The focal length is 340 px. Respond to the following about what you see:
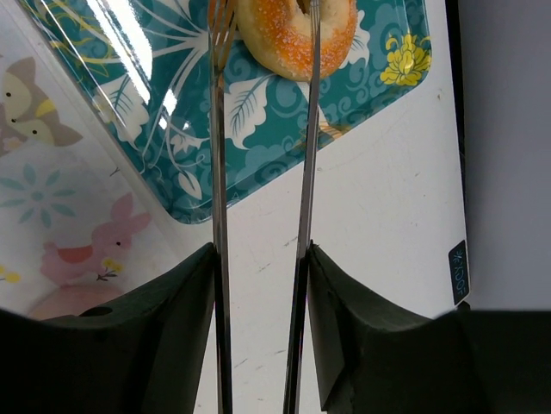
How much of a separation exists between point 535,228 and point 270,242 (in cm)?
30.1

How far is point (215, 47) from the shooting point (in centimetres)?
22.2

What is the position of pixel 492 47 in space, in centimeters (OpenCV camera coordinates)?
(20.3, -15.4, 31.4)

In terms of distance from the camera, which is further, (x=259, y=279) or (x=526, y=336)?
(x=259, y=279)

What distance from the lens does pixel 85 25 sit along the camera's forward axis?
18.9 centimetres

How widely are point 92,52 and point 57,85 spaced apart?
2.8 cm

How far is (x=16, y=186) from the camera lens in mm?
199

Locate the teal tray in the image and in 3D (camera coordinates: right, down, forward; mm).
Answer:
[258, 129], at (-13, -63, 257)

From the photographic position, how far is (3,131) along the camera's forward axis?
0.188 metres

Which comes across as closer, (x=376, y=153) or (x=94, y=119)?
(x=94, y=119)

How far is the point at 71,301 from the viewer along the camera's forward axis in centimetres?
22.9

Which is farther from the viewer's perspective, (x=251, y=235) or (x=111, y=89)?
(x=251, y=235)

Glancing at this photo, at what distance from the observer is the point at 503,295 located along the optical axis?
450 millimetres

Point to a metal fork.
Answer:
(217, 172)

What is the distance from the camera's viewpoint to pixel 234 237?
0.927 feet

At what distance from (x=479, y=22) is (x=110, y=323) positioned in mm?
386

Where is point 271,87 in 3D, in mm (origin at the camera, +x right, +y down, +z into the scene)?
(-3, -93, 251)

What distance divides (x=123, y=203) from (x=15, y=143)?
6.8 centimetres

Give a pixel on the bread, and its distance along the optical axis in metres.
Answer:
[297,34], 0.211 metres

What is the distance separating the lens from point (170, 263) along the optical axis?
26.2cm
